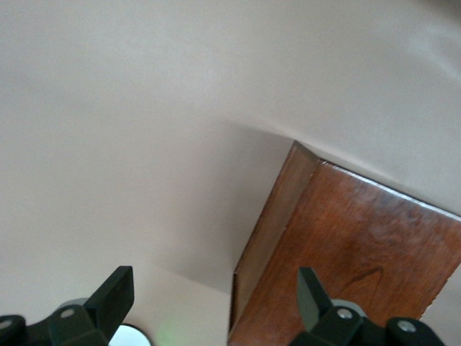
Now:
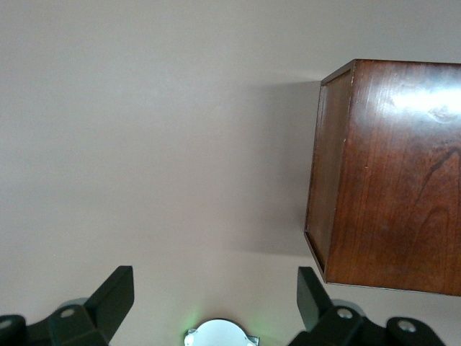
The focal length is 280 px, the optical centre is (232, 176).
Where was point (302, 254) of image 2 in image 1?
[224, 291]
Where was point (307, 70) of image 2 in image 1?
[285, 124]
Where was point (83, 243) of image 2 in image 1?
[7, 216]
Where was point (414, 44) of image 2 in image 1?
[390, 136]
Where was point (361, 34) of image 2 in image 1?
[347, 109]
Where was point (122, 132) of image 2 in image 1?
[80, 119]
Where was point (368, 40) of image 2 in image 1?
[351, 117]
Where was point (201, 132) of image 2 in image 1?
[162, 147]
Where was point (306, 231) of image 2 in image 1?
[235, 272]
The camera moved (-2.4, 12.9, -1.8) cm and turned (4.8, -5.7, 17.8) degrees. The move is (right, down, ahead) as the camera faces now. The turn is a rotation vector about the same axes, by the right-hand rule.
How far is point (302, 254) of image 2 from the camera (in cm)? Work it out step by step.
Same point in image 1: (224, 291)
Lens distortion: small
With the camera's turn undone = (224, 291) rotated by (-4.8, 5.7, -17.8) degrees = (293, 313)
Disparity in y = 313 - 254 = 59 px
Pixels from centre = 313 - 176 = 137 px
Depth = (focal length * move down - pixels from centre * move ahead) / disparity = (280 * 12.9 - 137 * (-1.8)) / 59 = (3612 - (-246.6)) / 59 = 3858.6 / 59 = 65.4 cm
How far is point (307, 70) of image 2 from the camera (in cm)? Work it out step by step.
Same point in image 1: (285, 124)
Lens distortion: small
With the camera's turn undone = (285, 124) rotated by (-4.8, 5.7, -17.8) degrees = (298, 129)
Disparity in y = 129 - 70 = 59 px
Pixels from centre = 129 - 176 = -47 px
Depth = (focal length * move down - pixels from centre * move ahead) / disparity = (280 * 12.9 - (-47) * (-1.8)) / 59 = (3612 - 84.6) / 59 = 3527.4 / 59 = 59.8 cm
